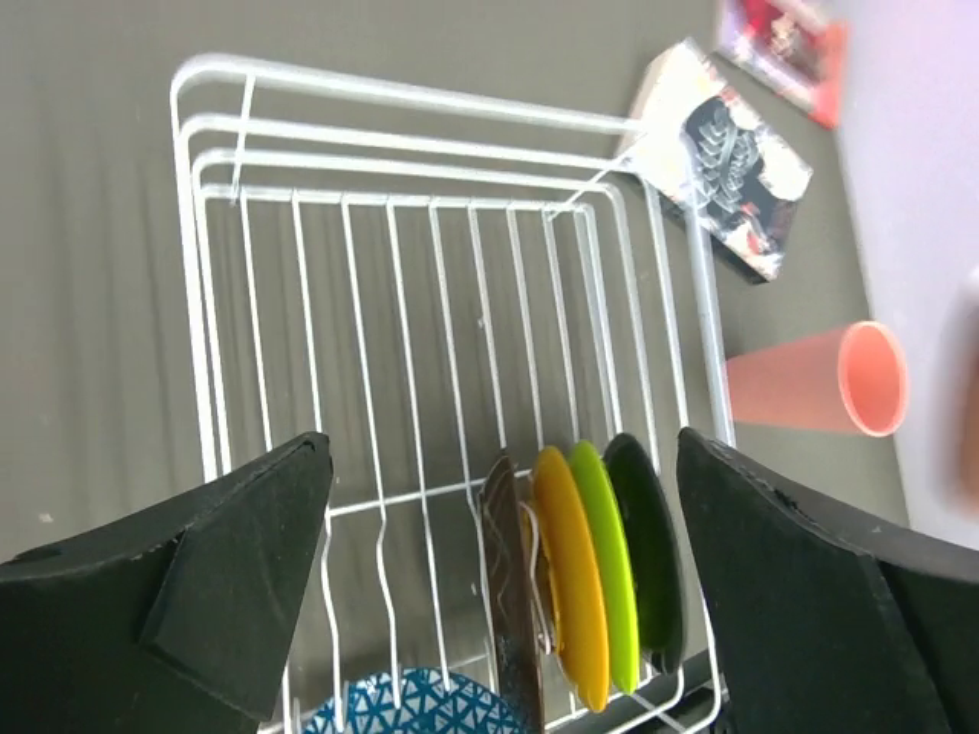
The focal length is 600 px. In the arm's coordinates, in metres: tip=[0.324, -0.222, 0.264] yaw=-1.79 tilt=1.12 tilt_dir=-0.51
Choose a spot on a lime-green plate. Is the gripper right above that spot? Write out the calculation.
Lime-green plate: pixel (586, 462)
Going straight down, the gripper lands at: (297, 460)
Error right in the picture ~ 0.144 m
Error up in the picture ~ -0.002 m
Picture right, in the arm's axes = (cos(yaw), sin(yaw)) = (cos(-1.79), sin(-1.79)) = (-0.217, -0.976)
Picture up, in the arm's axes = (-sin(yaw), cos(yaw)) = (0.976, -0.217)
Move = error right * picture right + error up * picture up = 0.144 * (-0.217, -0.976) + (-0.002) * (0.976, -0.217) = (-0.033, -0.140) m
Target = tip + move = (0.324, -0.222) + (-0.033, -0.140) = (0.291, -0.362) m
Distance to move = sqrt((-0.033)**2 + (-0.140)**2) = 0.144 m
Lined up (within 0.02 m)? 0.144 >= 0.02, so no
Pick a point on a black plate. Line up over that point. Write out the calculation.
Black plate: pixel (650, 535)
Going straight down, the gripper lands at: (297, 460)
Error right in the picture ~ 0.170 m
Error up in the picture ~ -0.042 m
Picture right, in the arm's axes = (cos(yaw), sin(yaw)) = (cos(-1.79), sin(-1.79)) = (-0.217, -0.976)
Picture up, in the arm's axes = (-sin(yaw), cos(yaw)) = (0.976, -0.217)
Move = error right * picture right + error up * picture up = 0.170 * (-0.217, -0.976) + (-0.042) * (0.976, -0.217) = (-0.078, -0.157) m
Target = tip + move = (0.324, -0.222) + (-0.078, -0.157) = (0.246, -0.379) m
Distance to move = sqrt((-0.078)**2 + (-0.157)**2) = 0.175 m
Lined up already (within 0.02 m)? 0.175 >= 0.02, so no
